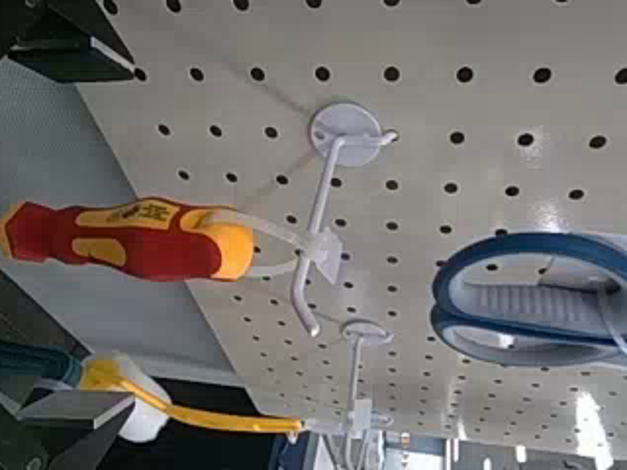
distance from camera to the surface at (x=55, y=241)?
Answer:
6.6 inches.
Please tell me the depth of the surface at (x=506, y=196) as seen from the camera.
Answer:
7.9 inches.
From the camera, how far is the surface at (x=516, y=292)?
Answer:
5.0 inches.
